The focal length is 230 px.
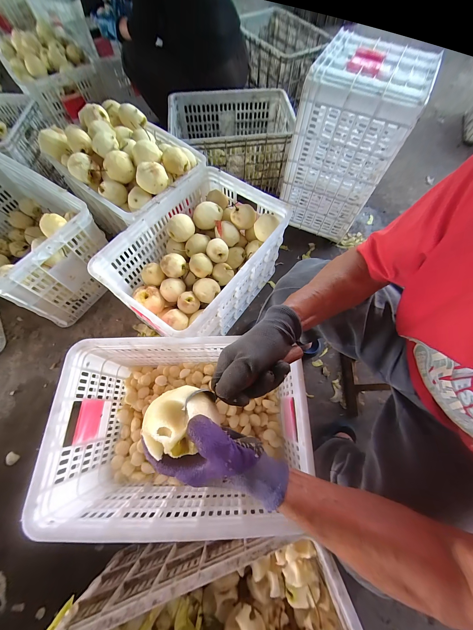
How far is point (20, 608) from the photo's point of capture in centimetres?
55.7

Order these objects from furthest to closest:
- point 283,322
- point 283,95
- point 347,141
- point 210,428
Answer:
point 283,95 → point 347,141 → point 283,322 → point 210,428

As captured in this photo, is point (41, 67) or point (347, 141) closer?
point (347, 141)

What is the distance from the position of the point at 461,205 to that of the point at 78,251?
2.924ft

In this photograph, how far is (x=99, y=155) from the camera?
2.381 ft

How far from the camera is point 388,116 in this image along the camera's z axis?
0.585 m

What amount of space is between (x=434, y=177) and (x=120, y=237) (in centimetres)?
153.6

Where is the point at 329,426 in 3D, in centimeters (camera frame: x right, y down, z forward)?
(29.6, 35.7, 72.0)

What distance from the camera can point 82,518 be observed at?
0.426 m

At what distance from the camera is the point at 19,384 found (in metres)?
0.765

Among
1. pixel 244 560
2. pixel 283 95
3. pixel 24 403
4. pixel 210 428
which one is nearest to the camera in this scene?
pixel 210 428

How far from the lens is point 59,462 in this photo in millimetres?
464

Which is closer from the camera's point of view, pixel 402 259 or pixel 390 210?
pixel 402 259

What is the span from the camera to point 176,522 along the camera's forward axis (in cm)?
41.1

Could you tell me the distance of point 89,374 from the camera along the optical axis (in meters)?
0.559

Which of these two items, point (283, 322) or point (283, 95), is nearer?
point (283, 322)

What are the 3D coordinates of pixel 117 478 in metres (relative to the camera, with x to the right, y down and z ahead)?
(-0.323, 0.446, 0.613)

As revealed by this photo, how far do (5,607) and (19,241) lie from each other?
1.131m

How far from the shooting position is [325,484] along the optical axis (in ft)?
0.876

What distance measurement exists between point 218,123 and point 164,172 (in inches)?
26.87

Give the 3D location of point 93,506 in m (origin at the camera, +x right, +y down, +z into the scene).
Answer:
(-0.303, 0.406, 0.478)

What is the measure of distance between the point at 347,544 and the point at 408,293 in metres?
0.305

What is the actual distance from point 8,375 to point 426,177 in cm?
203.9
